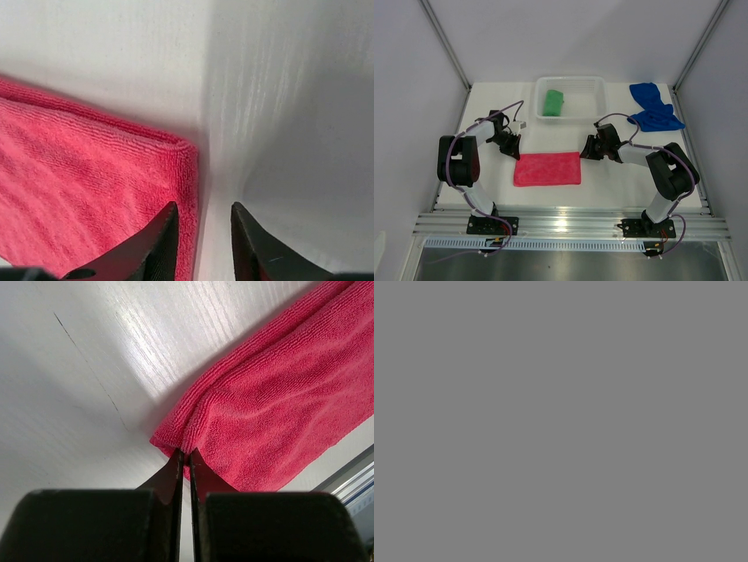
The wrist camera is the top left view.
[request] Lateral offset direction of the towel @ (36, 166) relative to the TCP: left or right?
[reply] I'm going with left.
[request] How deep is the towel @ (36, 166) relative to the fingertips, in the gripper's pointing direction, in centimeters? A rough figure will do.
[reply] 6 centimeters from the fingertips.
